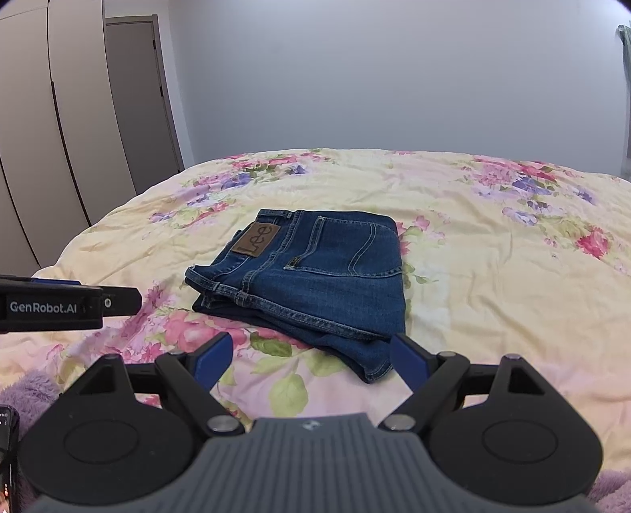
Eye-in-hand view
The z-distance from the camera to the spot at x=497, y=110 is 1.5 metres.
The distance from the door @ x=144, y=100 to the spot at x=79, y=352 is 2.7 metres.
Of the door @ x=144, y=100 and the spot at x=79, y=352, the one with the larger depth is the door @ x=144, y=100.
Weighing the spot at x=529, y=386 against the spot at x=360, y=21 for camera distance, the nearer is the spot at x=529, y=386.
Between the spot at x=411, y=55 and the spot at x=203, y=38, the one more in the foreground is the spot at x=411, y=55.
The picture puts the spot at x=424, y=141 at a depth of 1.9 metres.
